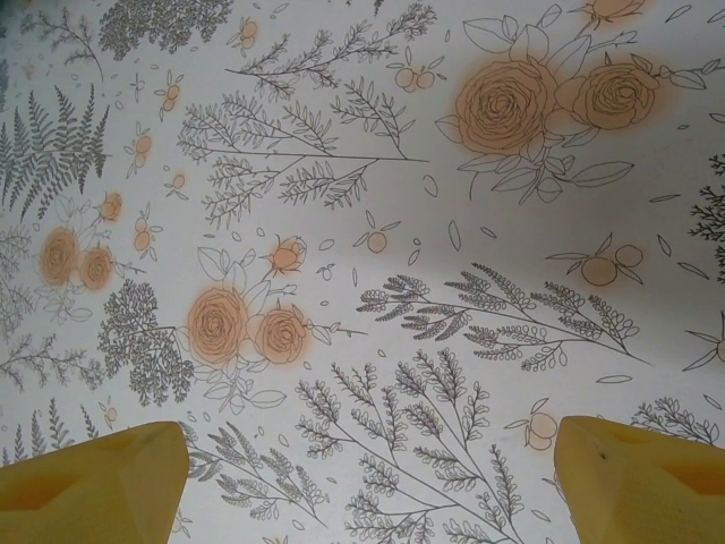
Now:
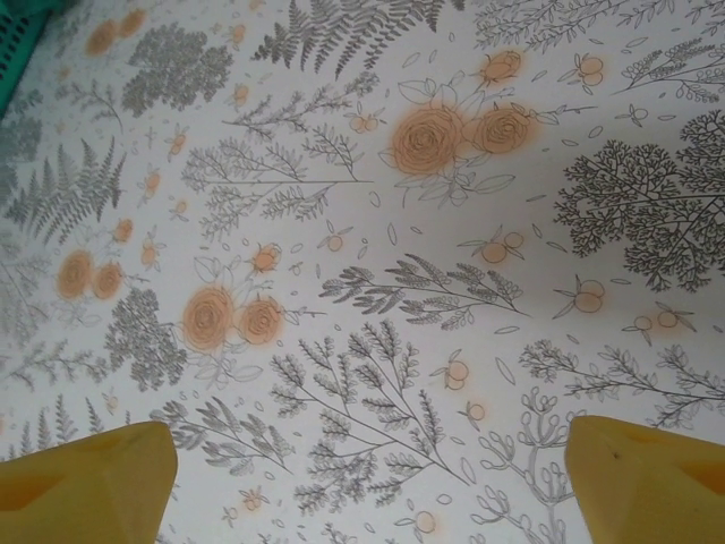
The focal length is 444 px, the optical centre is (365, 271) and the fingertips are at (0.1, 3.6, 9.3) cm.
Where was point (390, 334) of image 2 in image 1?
[451, 369]
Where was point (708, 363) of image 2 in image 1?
out of view
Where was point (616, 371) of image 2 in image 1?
out of view
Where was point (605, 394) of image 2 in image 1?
out of view
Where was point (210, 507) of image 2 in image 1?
out of view
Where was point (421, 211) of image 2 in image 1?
[496, 206]
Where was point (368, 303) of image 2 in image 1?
[422, 325]
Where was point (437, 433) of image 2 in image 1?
[513, 502]
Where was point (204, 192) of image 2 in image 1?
[206, 162]
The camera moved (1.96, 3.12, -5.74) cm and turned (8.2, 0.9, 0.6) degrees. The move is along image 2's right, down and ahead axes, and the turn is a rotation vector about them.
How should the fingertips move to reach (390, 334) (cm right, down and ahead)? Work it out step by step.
Same point in image 1: (451, 369)
Lens distortion: small
Without the rotation = (451, 369) rotated by (-8.2, -0.9, -0.6) degrees = (449, 437)
Parallax in y = 437 - 334 = 103 px
Pixels from centre = 437 - 271 = 166 px
Depth = (focal length * move down - pixels from centre * move ahead) / parallax = (444 * 3.12 - 166 * (-5.74)) / 103 = (1385.28 - (-952.84)) / 103 = 2338.12 / 103 = 22.7 cm
Right of the camera = (x - centre x) * depth / focal length = (390 - 365) * 22.7 / 444 = 1.3 cm
Down from the camera = (y - centre y) * depth / focal length = (334 - 271) * 22.7 / 444 = 3.2 cm
Offset = (right, down, depth) - fingertips = (1.3, 3.2, 22.7) - (0.1, 3.6, 9.3) = (1.2, -0.4, 13.4) cm
Would closing now pinch that exact spot? no
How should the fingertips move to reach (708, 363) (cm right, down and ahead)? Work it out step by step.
Same point in image 1: out of view, so can't triangulate
Estimated depth ~ 17.2 cm
Right of the camera ~ 13.5 cm
Down from the camera ~ 3.6 cm
Offset = (right, down, depth) - fingertips = (13.5, 3.6, 17.2) - (0.1, 3.6, 9.3) = (13.4, 0.0, 7.9) cm
Would closing now pinch that exact spot? no
